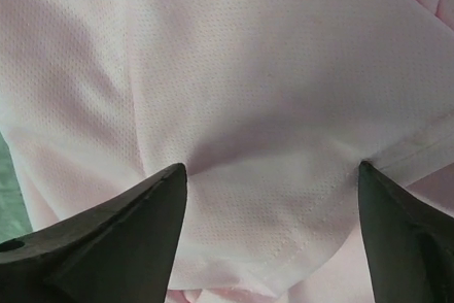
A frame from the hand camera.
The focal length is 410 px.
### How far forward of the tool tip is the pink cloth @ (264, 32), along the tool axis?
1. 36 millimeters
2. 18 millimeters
2

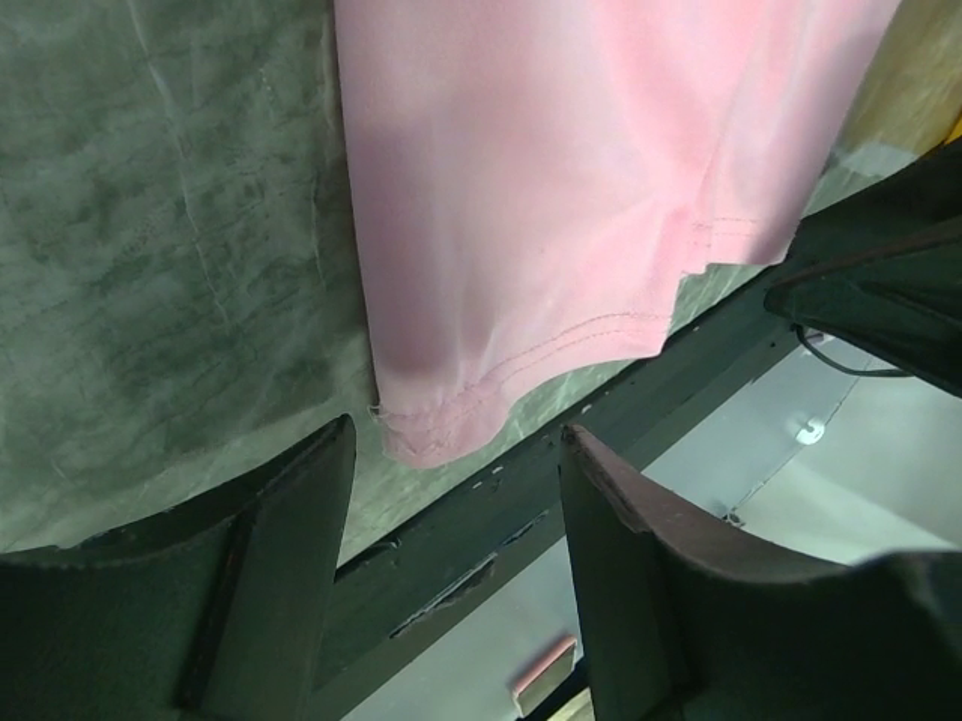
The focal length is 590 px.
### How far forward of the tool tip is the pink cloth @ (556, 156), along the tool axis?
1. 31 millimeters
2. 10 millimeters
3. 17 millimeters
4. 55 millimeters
4

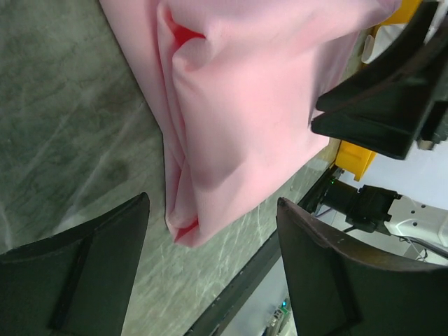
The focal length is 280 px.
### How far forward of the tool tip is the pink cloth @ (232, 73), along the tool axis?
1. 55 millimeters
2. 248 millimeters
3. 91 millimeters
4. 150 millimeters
1

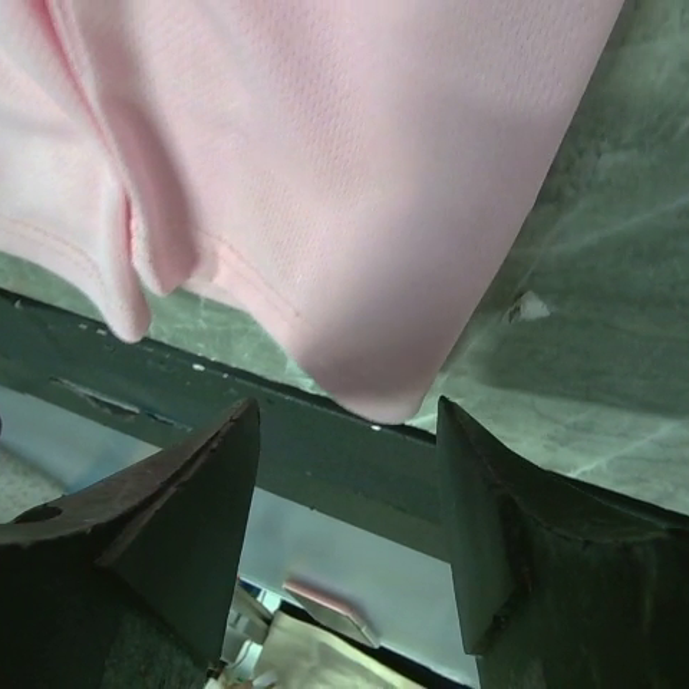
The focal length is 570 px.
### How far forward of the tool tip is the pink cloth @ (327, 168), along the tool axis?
16 millimeters.

